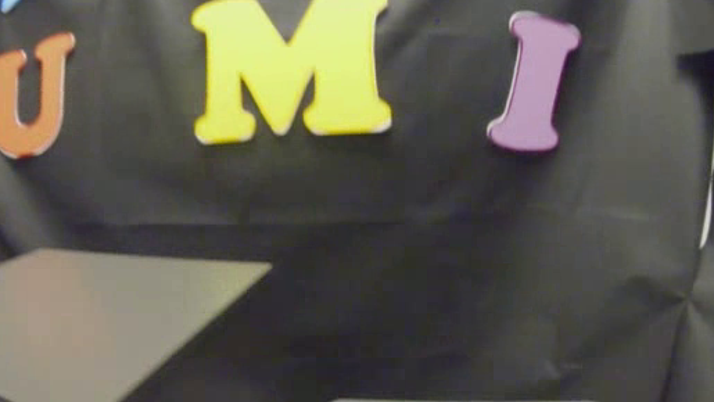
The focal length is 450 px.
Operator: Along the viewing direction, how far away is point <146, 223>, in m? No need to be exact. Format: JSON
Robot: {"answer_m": 0.83}
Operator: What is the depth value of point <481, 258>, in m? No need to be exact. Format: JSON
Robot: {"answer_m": 0.82}
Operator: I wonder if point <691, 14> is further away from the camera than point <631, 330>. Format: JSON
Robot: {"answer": false}
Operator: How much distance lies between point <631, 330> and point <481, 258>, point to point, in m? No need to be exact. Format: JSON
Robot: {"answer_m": 0.35}
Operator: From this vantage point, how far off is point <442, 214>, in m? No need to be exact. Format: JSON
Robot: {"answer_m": 0.80}
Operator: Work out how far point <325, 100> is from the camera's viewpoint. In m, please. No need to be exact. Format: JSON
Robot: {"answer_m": 0.75}
